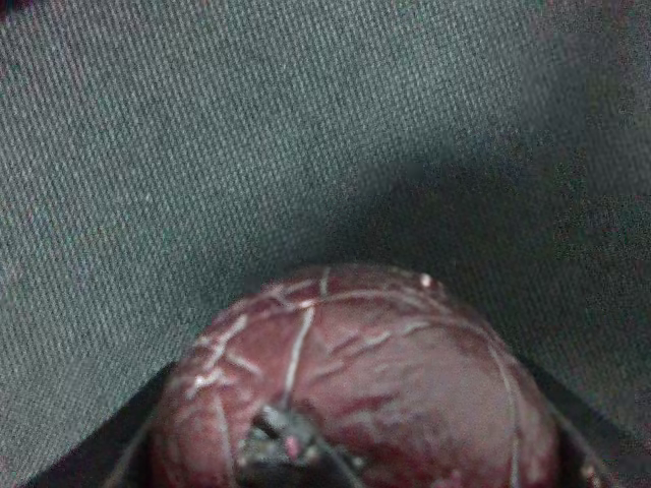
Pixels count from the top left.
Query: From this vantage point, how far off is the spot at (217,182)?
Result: 16.9 cm
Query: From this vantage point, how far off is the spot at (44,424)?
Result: 16.6 cm
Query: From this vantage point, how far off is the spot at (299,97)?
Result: 17.0 cm
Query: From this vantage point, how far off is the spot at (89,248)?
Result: 16.7 cm
